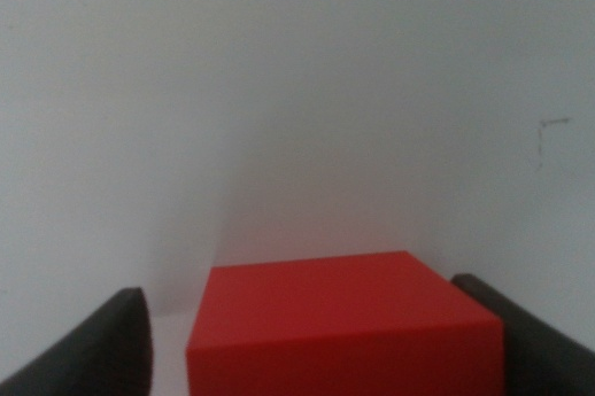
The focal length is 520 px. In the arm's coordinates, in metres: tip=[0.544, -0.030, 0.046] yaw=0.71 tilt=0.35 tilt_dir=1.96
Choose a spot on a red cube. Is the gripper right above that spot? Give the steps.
Red cube: at (341, 320)
Going straight down, the gripper lands at: (301, 324)
Error right in the image ≈ 0.005 m
Error up in the image ≈ 0.007 m
Image right, in the arm's axes = (cos(yaw), sin(yaw)) = (cos(0.71), sin(0.71)) = (0.758, 0.652)
Image up, in the arm's axes = (-sin(yaw), cos(yaw)) = (-0.652, 0.758)
Move = error right × image right + error up × image up = 0.005 × (0.758, 0.652) + 0.007 × (-0.652, 0.758) = (-0.001, 0.009) m
Target = tip + move = (0.544, -0.030) + (-0.001, 0.009) = (0.543, -0.021) m
Length of the move = √((-0.001)² + 0.009²) = 0.009 m
Lined up (within 0.02 m)? 0.009 < 0.02, so yes
